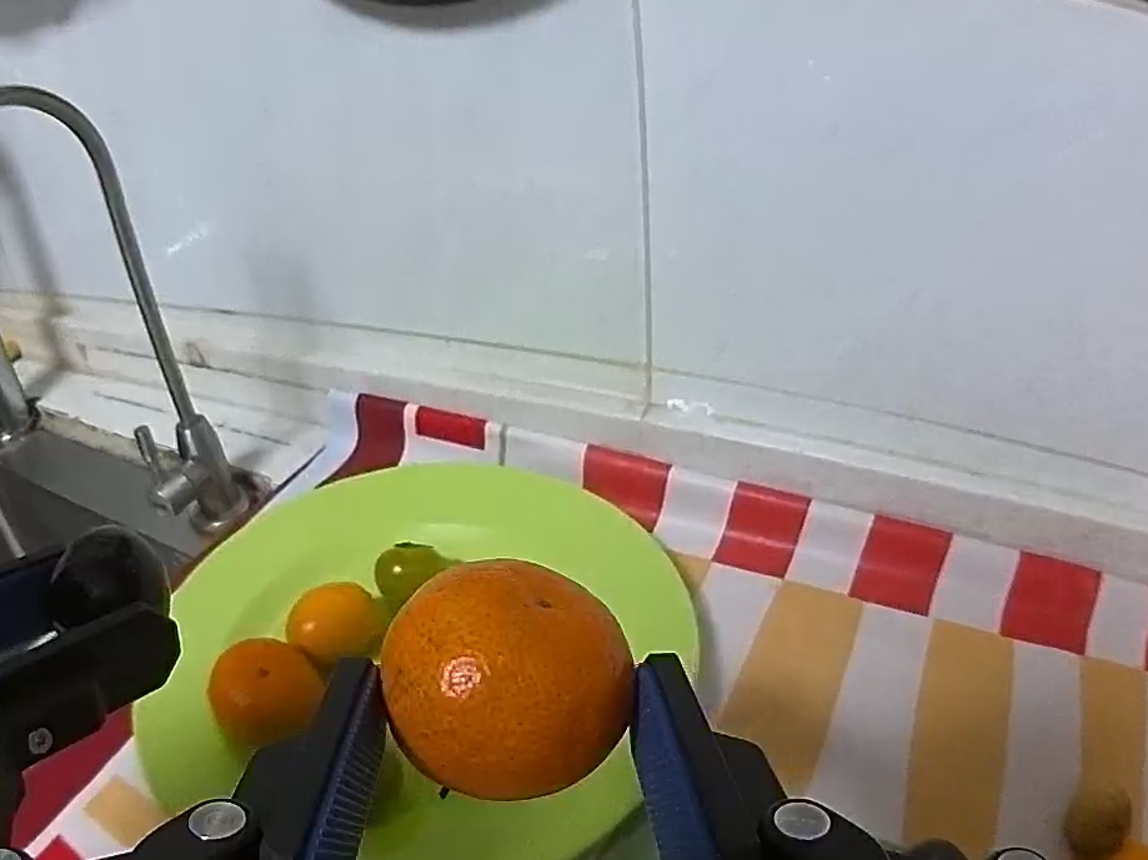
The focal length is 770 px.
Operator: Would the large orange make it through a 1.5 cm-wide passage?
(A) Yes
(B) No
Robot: B
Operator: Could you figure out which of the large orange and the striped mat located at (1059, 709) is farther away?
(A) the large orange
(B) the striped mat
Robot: B
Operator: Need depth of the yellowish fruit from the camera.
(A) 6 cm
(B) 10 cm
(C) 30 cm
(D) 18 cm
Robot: D
